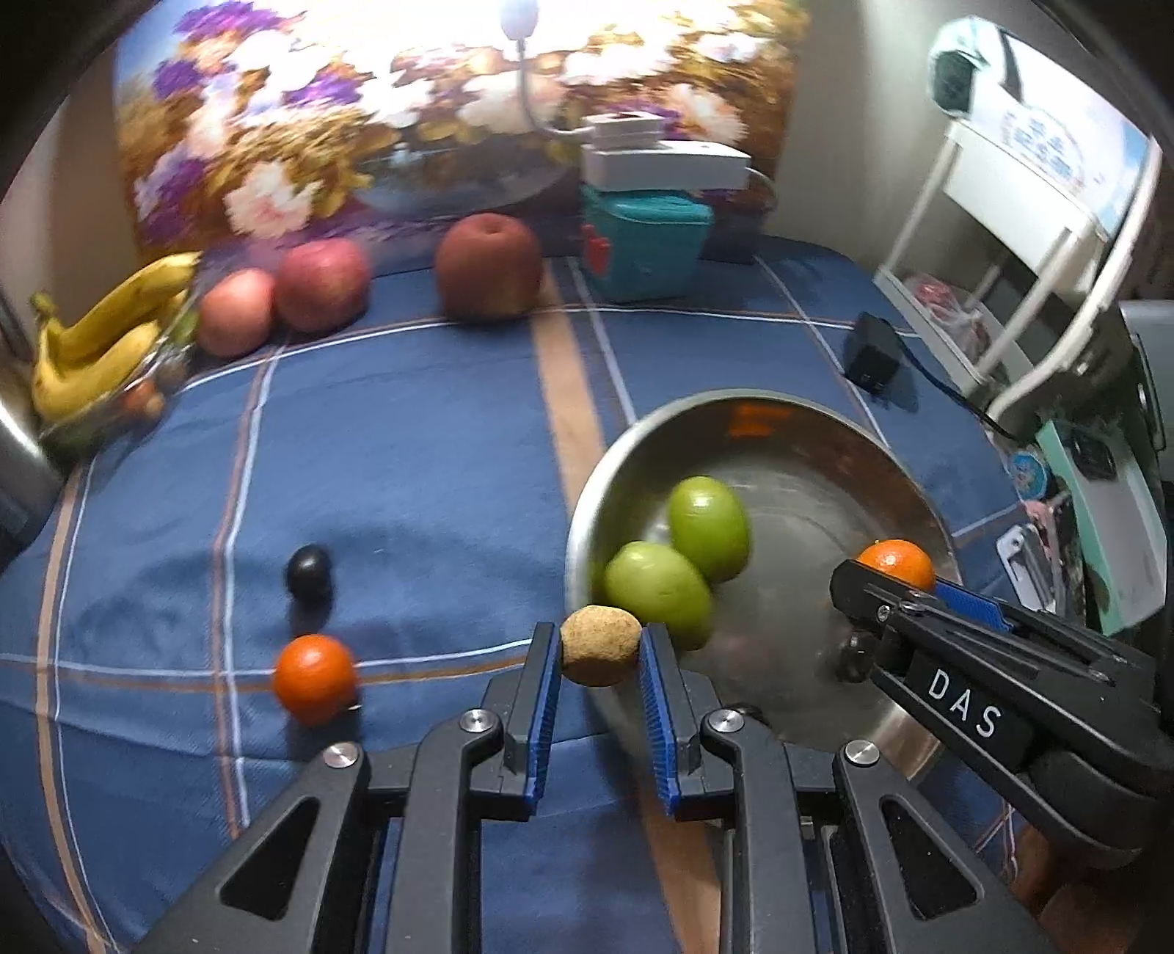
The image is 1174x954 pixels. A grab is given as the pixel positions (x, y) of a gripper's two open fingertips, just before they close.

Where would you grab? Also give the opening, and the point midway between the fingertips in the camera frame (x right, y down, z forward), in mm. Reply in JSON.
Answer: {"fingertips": [[286, 621], [346, 537]], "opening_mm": 51, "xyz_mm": [-131, 29, 181]}

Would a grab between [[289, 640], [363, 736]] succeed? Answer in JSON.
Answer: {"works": true}

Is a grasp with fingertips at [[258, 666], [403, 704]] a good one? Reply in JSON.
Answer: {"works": true}

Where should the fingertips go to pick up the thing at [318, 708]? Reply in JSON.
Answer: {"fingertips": [[314, 751], [341, 619]]}

